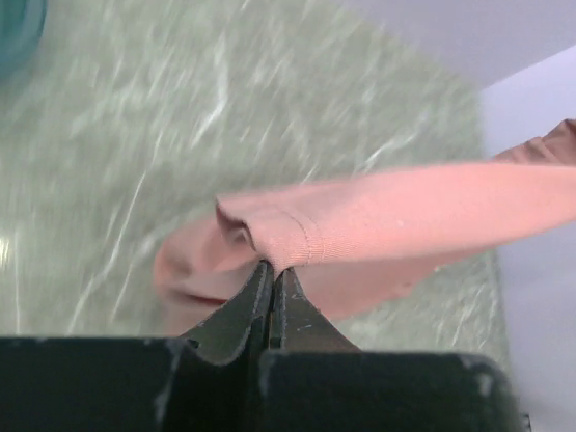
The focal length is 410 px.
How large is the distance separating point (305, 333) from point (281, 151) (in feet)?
1.554

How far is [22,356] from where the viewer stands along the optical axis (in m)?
0.033

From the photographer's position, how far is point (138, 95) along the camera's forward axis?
1.449 feet

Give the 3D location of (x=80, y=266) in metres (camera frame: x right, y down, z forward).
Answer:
(-0.190, 0.046, 0.373)

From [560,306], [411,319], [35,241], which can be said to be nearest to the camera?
[35,241]

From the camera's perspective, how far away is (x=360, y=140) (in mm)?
645

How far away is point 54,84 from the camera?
394 mm

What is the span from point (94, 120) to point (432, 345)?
0.575 m

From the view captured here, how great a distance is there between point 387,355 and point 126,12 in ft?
1.700

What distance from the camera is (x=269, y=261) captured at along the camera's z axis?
149mm

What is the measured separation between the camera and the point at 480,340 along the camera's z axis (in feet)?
2.404

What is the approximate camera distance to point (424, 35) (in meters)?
0.769

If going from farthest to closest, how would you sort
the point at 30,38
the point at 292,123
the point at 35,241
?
the point at 292,123 → the point at 35,241 → the point at 30,38

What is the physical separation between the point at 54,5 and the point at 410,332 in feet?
2.011

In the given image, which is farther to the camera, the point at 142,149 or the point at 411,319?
the point at 411,319

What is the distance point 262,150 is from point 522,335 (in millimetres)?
649

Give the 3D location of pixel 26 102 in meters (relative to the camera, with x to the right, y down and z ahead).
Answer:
(-0.241, -0.105, 0.376)

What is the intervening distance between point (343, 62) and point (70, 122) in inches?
16.92

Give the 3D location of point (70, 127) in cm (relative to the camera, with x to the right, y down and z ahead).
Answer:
(-21.0, -8.6, 39.4)

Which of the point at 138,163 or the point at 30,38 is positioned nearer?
the point at 30,38

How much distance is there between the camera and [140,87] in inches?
17.52

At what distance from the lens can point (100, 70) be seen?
0.423 meters

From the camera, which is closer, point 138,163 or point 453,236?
point 453,236
